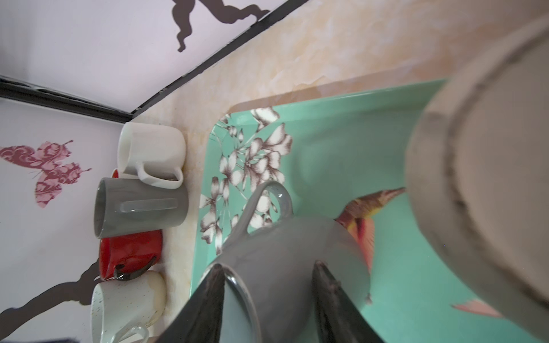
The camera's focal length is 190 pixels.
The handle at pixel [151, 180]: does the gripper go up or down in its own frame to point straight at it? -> Down
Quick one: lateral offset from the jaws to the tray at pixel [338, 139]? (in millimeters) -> Right by 62 millimeters
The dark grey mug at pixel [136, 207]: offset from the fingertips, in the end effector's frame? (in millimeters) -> Left by 172 millimeters; down by 71 millimeters; forward by 137 millimeters
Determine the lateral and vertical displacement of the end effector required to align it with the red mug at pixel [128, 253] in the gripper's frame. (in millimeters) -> Left by 248 millimeters; down by 195 millimeters
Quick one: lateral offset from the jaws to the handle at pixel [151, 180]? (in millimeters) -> Left by 179 millimeters
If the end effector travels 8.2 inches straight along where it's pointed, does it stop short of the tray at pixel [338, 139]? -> No
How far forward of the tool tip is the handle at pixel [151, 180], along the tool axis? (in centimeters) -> 19.0 centimeters
